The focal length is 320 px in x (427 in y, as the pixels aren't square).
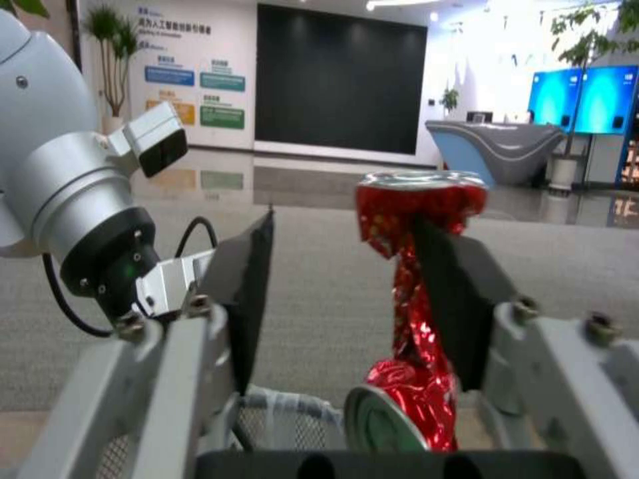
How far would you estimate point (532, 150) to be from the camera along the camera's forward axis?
16.766ft

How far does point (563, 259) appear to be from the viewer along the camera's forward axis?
2.00 meters

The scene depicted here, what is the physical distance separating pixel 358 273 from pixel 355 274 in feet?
0.09

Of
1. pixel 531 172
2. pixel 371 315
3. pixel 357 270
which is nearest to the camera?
pixel 371 315

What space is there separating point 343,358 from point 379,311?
317 mm

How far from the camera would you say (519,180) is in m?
5.23

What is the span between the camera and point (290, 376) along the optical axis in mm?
881

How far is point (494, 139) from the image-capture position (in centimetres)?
524.6

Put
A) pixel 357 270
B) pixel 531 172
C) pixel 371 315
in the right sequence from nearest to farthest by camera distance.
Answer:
pixel 371 315 → pixel 357 270 → pixel 531 172

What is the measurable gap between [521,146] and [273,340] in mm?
5511

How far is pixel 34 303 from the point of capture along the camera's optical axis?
109.7 centimetres

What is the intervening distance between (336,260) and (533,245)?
1.51 metres

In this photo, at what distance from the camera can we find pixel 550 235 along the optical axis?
8.291 feet

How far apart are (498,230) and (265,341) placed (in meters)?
2.21

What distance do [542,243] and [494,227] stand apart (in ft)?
1.34

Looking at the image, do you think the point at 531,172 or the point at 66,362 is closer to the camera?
the point at 66,362

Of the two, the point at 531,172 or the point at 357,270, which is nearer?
the point at 357,270

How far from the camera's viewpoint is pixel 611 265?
6.340 feet

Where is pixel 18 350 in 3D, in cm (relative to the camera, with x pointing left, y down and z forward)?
(82.5, 22.9, 87.9)

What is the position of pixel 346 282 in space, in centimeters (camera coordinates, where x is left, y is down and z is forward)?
(-11.9, 14.6, 146.6)

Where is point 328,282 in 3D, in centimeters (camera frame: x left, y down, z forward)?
(-3.7, 14.5, 145.4)

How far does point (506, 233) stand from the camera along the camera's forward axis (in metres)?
2.46
